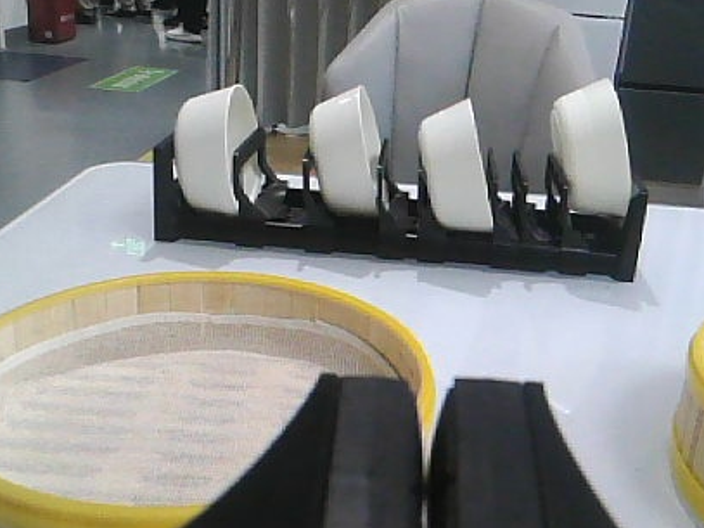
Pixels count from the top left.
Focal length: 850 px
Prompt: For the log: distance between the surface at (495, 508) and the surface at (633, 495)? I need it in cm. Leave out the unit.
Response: 37.6

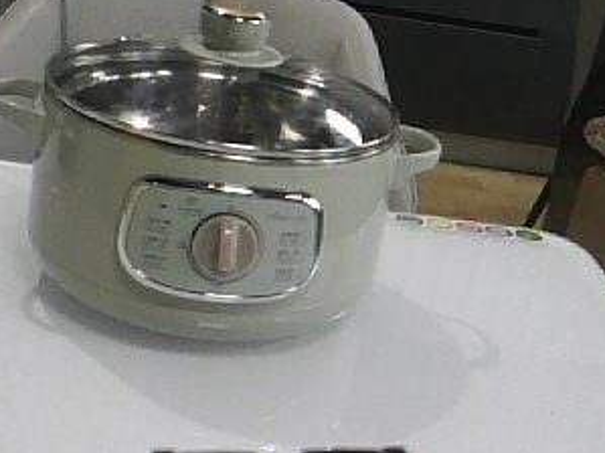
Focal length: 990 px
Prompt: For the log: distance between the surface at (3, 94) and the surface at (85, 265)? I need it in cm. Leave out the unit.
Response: 14.9

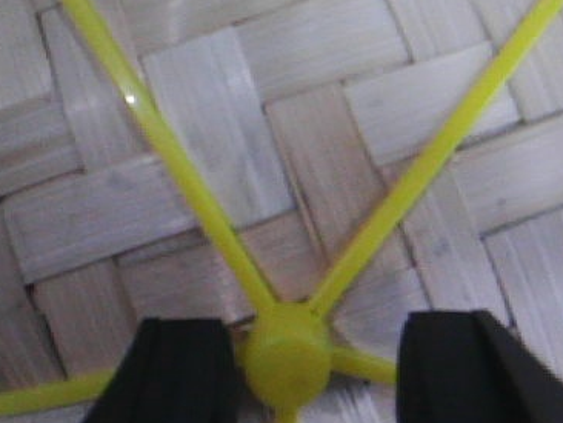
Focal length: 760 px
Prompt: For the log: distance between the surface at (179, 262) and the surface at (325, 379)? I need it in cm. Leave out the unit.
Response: 3.3

